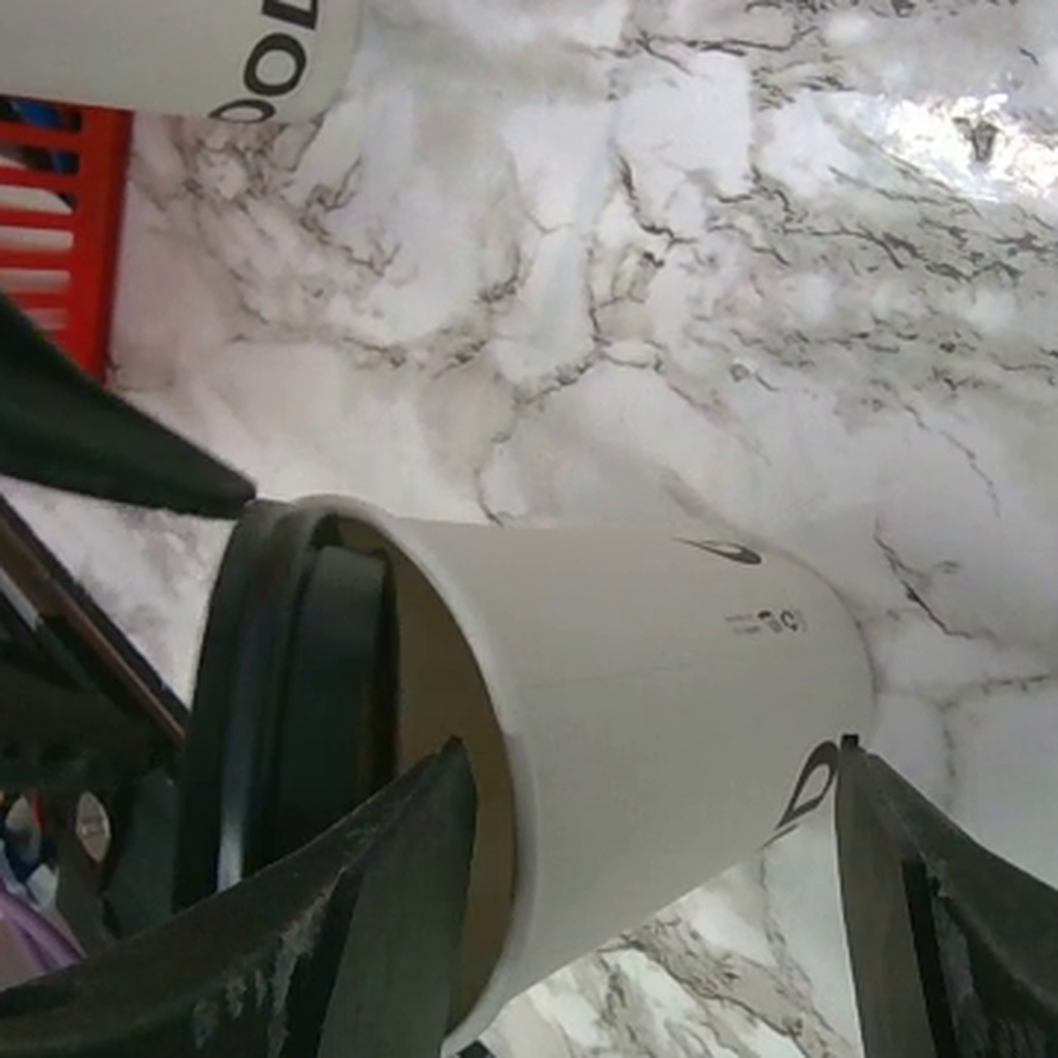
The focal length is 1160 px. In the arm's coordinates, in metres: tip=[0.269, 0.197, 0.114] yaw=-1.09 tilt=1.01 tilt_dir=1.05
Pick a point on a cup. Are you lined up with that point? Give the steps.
Cup: at (224, 19)
Going straight down, the gripper lands at: (1000, 696)
Error right in the picture ≈ -0.198 m
Error up in the picture ≈ 0.170 m
Picture right, in the arm's axes = (cos(yaw), sin(yaw)) = (cos(-1.09), sin(-1.09)) = (0.462, -0.887)
Picture up, in the arm's axes = (-sin(yaw), cos(yaw)) = (0.887, 0.462)
Move = error right · picture right + error up · picture up = -0.198 · (0.462, -0.887) + 0.170 · (0.887, 0.462) = (0.059, 0.254) m
New position = tip + move = (0.269, 0.197) + (0.059, 0.254) = (0.328, 0.451) m
Distance to move = √(0.059² + 0.254²) = 0.261 m
Lined up (within 0.02 m)? 0.261 ≥ 0.02, so no
